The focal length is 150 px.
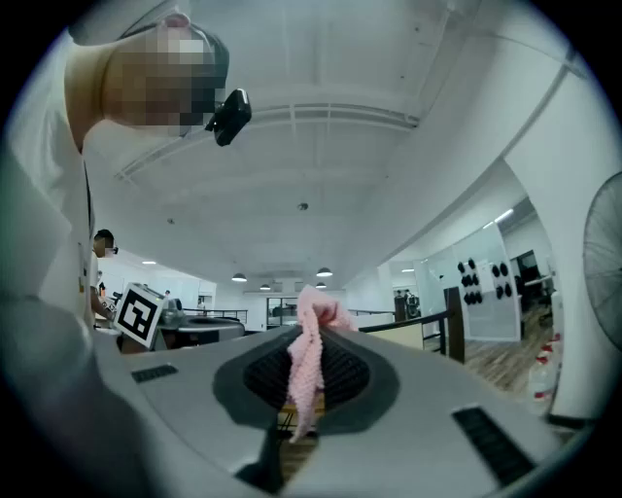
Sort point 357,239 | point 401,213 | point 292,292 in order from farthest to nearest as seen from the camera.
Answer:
point 292,292, point 357,239, point 401,213

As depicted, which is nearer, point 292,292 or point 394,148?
point 394,148

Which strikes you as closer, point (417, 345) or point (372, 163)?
point (417, 345)

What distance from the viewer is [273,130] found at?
1.84 metres

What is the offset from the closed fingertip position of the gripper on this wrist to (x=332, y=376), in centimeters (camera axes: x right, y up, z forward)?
(2.0, -2.5, -3.1)

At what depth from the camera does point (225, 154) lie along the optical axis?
80.91 inches

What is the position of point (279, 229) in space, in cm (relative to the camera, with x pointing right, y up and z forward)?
(-95.6, 67.6, 416.1)

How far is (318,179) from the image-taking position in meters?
2.75

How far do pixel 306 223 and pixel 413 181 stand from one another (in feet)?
9.16

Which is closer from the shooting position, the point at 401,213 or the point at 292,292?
the point at 401,213

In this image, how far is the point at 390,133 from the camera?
184.4 cm

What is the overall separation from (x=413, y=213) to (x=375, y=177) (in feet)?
3.90

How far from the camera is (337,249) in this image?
552.2 centimetres

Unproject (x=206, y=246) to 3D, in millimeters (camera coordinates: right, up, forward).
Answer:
(-3430, 191, 4159)

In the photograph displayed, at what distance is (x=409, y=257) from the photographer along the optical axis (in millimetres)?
4017

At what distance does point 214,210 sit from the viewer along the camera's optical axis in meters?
3.22

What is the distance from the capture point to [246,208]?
3.31 metres

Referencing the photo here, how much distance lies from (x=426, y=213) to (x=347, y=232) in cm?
298.3

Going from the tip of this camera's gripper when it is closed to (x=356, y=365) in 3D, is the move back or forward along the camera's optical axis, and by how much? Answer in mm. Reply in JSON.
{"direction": "back", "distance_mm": 46}

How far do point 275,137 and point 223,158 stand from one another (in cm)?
102.6

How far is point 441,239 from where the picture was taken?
3.16 metres

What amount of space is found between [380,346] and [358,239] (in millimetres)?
4635

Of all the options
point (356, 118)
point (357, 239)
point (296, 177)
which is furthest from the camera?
point (357, 239)

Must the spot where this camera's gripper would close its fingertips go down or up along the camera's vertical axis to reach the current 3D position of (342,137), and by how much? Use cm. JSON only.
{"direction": "up", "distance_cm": 191.2}

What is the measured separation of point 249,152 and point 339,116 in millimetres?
1560

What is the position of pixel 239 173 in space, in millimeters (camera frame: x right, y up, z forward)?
(-1406, 1522, 2467)

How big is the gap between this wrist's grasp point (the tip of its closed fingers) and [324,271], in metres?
4.66
